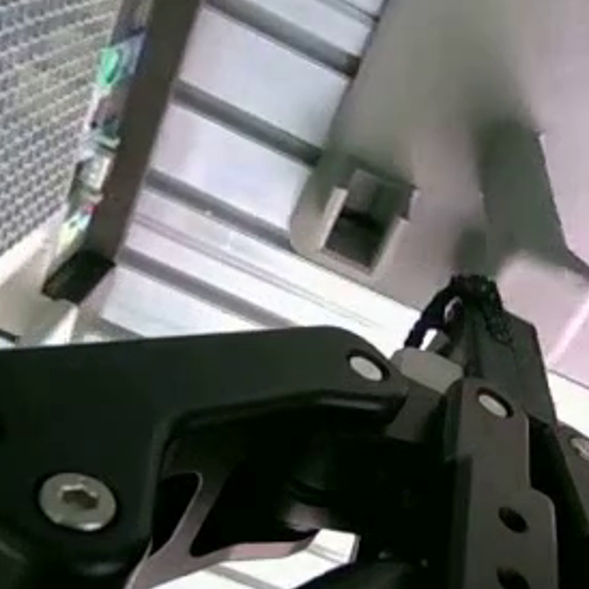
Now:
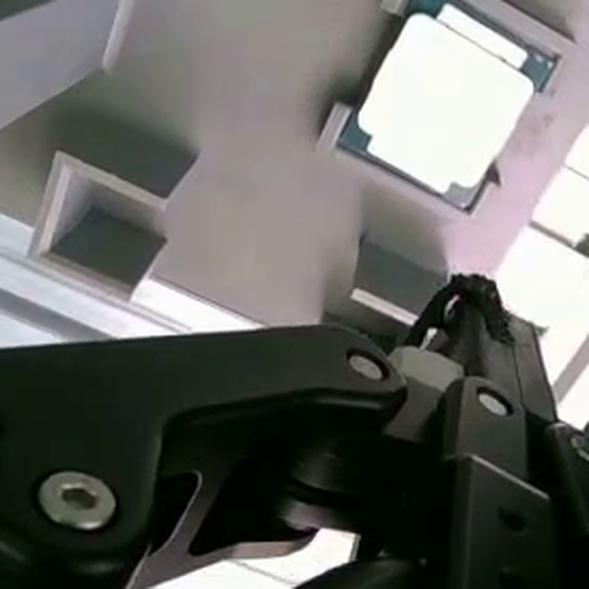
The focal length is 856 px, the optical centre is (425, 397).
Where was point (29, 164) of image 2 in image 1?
[429, 268]
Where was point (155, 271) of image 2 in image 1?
hidden
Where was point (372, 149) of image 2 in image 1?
out of view
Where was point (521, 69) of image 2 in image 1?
out of view
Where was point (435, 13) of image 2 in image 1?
out of view
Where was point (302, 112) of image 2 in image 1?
out of view
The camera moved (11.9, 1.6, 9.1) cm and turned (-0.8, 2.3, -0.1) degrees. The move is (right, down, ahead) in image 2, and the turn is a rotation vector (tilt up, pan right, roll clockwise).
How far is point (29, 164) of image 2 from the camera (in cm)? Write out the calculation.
Match in image 1: (429, 268)
Lens distortion: small
With the camera's turn undone = (429, 268) rotated by (0.8, -2.3, 0.1) degrees = (395, 256)
Disparity in x = 395 - 29 = 366 px
Pixels from centre = 395 - 425 = -30 px
Depth = (focal length × move right - pixels from centre × move ahead) / disparity = (856 × 11.9 - (-30) × 9.1) / 366 = (10186.4 - (-273)) / 366 = 10459.4 / 366 = 28.6 cm
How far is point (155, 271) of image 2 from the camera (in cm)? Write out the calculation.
Match in image 1: hidden, so can't triangulate
Depth by eye ≈ 30.3 cm
